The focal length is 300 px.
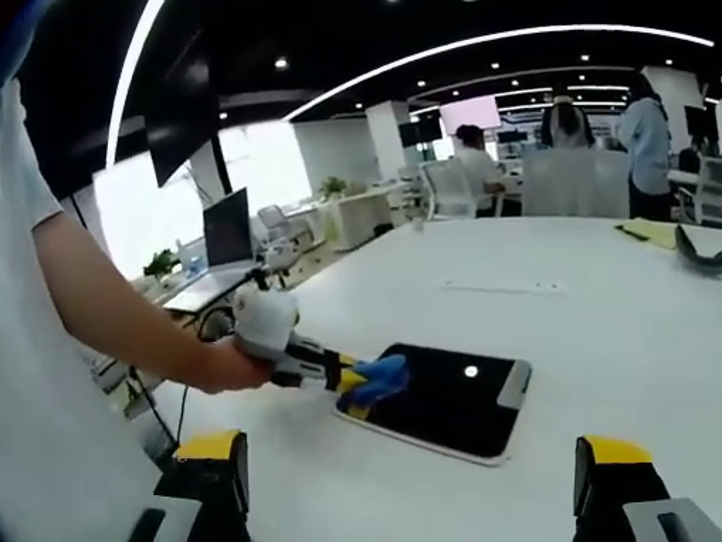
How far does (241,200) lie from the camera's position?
87.3 cm

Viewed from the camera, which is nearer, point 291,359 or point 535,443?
point 535,443

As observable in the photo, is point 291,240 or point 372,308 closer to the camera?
point 372,308

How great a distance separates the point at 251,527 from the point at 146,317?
250mm

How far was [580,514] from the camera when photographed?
0.05m

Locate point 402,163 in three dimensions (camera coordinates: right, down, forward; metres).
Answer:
(0.808, -2.267, 5.966)

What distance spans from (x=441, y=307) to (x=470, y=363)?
0.19 meters

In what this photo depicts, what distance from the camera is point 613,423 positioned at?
197mm

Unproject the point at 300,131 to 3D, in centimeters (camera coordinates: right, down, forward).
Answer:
(-126.9, -278.6, 541.3)

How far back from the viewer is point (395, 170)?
6130 millimetres

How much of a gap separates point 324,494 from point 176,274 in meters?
2.55

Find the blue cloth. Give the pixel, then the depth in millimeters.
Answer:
[378,376], 381 millimeters

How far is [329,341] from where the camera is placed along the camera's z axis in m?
0.56

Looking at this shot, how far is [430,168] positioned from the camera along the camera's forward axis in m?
2.30

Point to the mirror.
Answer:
(454, 397)

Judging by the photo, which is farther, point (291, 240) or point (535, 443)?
point (291, 240)

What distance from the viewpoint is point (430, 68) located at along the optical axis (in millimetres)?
4475

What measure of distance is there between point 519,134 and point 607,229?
6174 millimetres

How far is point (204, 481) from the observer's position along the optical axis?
66 millimetres
